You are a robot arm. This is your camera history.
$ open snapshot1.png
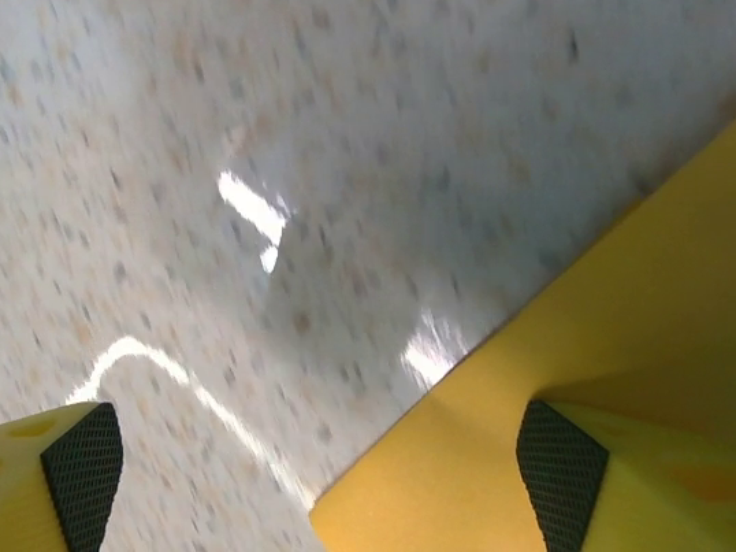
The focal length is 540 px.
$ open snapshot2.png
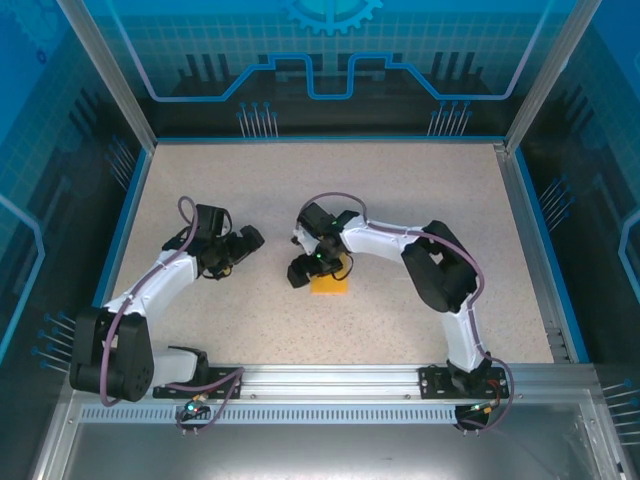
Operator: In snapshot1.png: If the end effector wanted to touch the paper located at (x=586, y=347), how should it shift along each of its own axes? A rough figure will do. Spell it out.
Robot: right: forty-two millimetres, up: eighteen millimetres, back: zero millimetres
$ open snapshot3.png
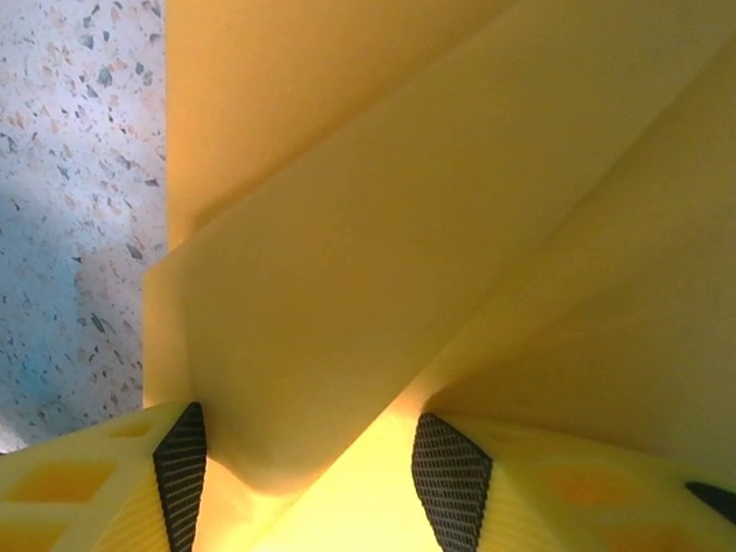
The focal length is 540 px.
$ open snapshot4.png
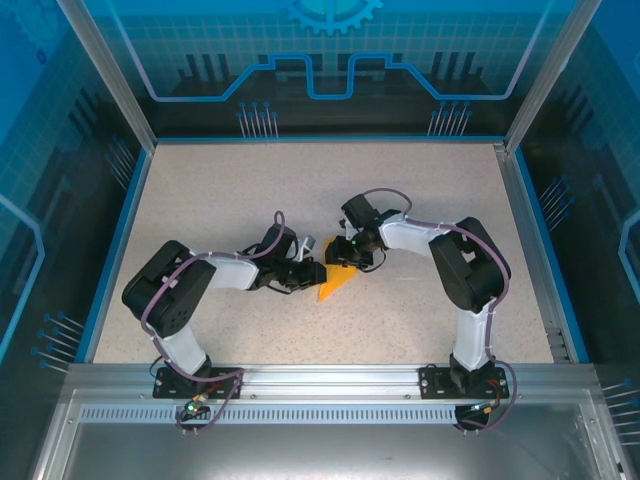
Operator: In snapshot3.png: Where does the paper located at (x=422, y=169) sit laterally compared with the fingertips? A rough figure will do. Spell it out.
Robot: right: thirteen millimetres
